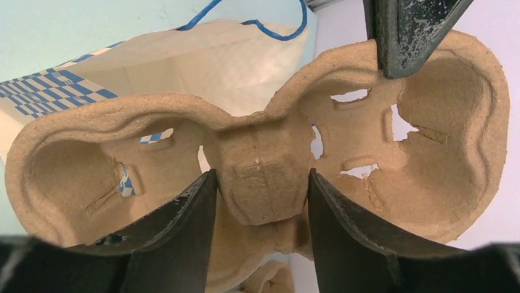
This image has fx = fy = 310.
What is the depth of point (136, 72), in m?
0.496
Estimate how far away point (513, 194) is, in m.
0.519
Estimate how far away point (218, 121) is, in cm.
12.3
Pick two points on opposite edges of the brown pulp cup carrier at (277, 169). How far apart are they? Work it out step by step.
True span ≈ 21.1 cm
Edges: (23, 226), (508, 119)
Span in pixels = √((508 - 23)² + (226 - 119)²) = 497 px
